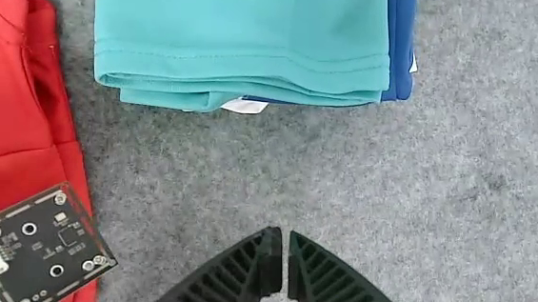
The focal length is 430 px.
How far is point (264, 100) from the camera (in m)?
0.24
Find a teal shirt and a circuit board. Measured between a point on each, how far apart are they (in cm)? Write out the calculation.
Teal shirt: pixel (247, 19), depth: about 21.3 cm
Circuit board: pixel (46, 257), depth: about 17.5 cm
Difference across the image: about 13.4 cm
Depth difference = 21.3 - 17.5 = 3.8 cm
Total distance = sqrt(difference across the image^2 + depth difference^2) = sqrt(13.4^2 + 3.8^2) = 13.9 cm
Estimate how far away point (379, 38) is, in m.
0.21
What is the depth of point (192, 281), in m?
0.10
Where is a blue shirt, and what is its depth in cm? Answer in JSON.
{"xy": [407, 19], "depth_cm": 22.2}
